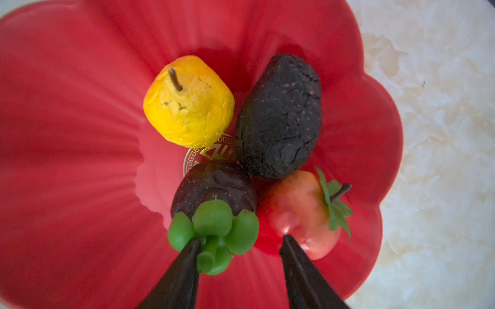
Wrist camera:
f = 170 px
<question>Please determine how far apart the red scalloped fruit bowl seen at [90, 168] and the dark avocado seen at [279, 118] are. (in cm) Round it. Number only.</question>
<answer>13</answer>
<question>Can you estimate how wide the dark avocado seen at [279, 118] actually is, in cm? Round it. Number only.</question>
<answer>5</answer>
